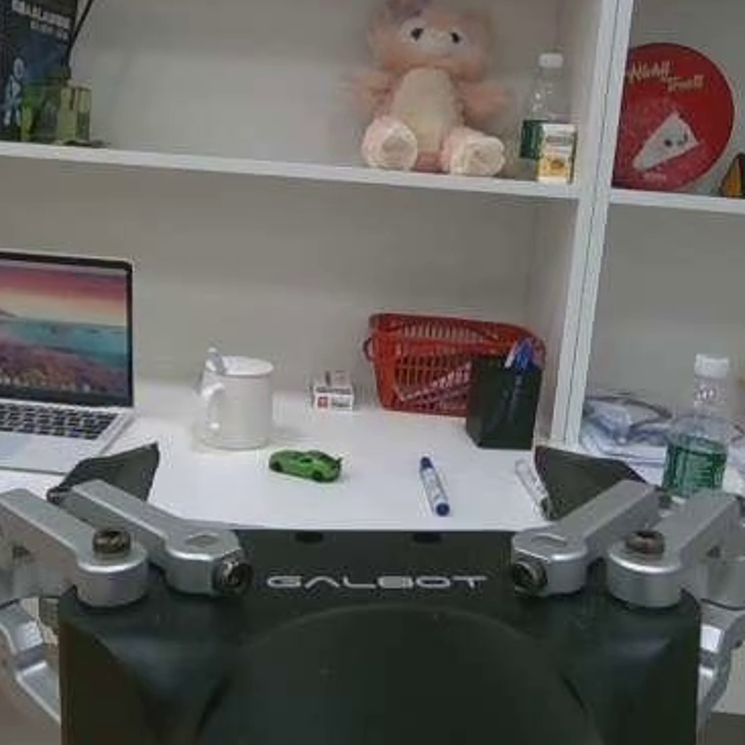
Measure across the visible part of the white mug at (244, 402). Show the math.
Actual span ≈ 8.4 cm
Opposite edges: (203, 401), (272, 403)
Span in pixels = √((272 − 203)² + (403 − 401)²) = 69 px
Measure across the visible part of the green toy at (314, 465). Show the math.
Actual span ≈ 8.5 cm
Opposite edges: (269, 456), (341, 471)
Span in pixels = √((341 − 269)² + (471 − 456)²) = 74 px
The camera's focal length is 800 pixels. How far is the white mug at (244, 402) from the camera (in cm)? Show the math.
Depth = focal length × actual span / span in pixels = 800 × 8.4 / 69 = 97.4 cm
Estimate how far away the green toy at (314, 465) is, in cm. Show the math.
Depth = focal length × actual span / span in pixels = 800 × 8.5 / 74 = 91.9 cm
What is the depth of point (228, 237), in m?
1.31
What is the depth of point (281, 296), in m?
1.32
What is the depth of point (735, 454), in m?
1.05
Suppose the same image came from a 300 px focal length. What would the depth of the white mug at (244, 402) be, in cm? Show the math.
Depth = focal length × actual span / span in pixels = 300 × 8.4 / 69 = 36.5 cm
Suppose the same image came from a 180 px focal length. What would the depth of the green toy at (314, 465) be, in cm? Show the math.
Depth = focal length × actual span / span in pixels = 180 × 8.5 / 74 = 20.7 cm
